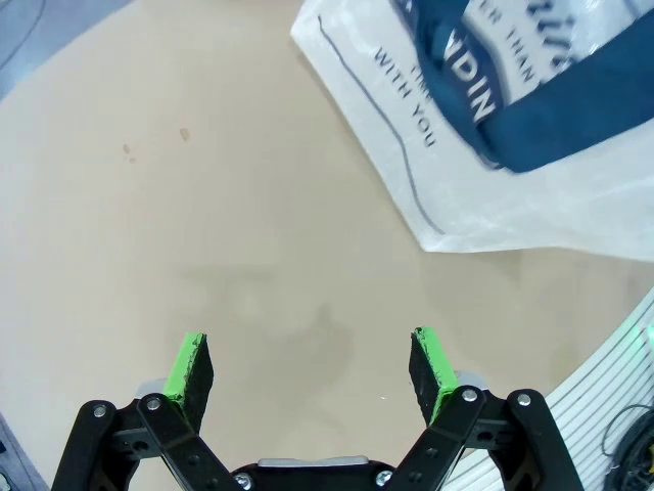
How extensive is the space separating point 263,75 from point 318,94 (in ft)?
0.181

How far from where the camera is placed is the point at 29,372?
0.955 feet

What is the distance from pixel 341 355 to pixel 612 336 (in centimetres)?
32.8

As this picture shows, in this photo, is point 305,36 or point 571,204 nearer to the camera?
point 571,204

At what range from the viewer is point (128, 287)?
0.303 meters

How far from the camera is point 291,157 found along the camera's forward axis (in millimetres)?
315

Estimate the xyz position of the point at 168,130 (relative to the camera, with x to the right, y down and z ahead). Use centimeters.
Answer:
(-14.6, -11.1, 30.7)

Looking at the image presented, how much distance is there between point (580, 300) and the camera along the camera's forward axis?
333mm

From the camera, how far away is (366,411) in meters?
0.316

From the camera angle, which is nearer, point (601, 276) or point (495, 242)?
point (495, 242)

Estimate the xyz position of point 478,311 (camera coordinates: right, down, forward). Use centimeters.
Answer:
(14.3, 5.7, 32.5)

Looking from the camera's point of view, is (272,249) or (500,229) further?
(272,249)

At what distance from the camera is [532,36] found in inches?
5.43

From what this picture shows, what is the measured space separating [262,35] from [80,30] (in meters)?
0.224

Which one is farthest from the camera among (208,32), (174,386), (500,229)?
(208,32)

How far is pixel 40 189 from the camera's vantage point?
29.6 cm

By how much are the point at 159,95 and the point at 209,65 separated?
0.182ft

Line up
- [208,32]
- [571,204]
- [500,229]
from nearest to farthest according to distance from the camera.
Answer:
[571,204] → [500,229] → [208,32]

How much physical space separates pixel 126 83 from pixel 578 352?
556 mm

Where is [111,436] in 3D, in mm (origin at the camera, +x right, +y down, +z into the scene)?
(-61, 52, 83)

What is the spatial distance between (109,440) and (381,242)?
26.8 centimetres

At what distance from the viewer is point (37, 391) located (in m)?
0.291

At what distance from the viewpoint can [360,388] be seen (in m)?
0.316
